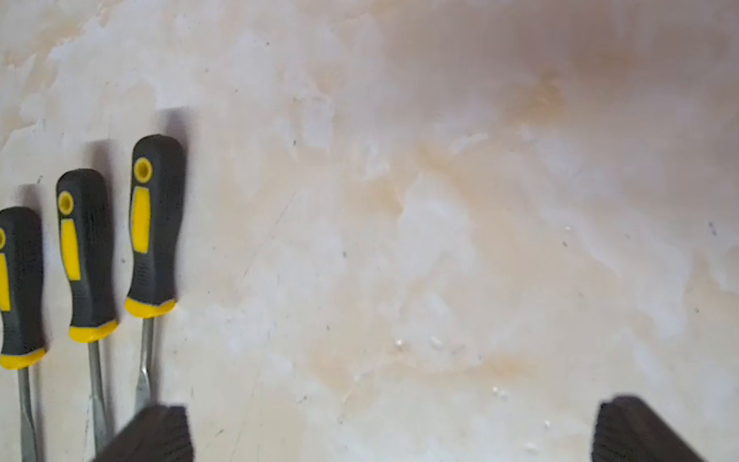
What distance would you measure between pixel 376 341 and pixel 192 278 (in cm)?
7.7

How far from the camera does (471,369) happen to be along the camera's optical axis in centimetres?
17.6

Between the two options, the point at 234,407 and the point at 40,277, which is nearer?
the point at 234,407

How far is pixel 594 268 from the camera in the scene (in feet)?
0.52

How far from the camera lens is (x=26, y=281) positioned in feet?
0.82

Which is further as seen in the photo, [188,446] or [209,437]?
[209,437]

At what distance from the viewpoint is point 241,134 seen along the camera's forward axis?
0.668ft

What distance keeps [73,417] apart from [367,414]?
0.14 meters

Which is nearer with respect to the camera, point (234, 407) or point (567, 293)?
point (567, 293)

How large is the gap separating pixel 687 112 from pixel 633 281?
0.04m

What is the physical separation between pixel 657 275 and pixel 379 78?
95 mm

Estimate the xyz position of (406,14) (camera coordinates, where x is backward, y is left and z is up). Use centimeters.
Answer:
(-17.1, -1.2, 6.4)

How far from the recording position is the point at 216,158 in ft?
0.69

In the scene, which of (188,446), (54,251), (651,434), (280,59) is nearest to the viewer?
(651,434)

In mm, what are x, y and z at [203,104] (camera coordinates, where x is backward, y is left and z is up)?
(-210, 62, 45)

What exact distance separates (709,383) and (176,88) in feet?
0.63

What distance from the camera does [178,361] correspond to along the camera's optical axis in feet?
0.75

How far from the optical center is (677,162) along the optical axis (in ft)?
0.48

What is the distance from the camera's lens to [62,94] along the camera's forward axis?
0.24 meters

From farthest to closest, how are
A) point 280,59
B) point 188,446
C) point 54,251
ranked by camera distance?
point 54,251
point 280,59
point 188,446

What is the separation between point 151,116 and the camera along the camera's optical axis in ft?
0.73

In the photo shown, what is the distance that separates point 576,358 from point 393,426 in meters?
0.06

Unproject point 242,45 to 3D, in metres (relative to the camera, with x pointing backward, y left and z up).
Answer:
(-0.199, 0.046, 0.064)
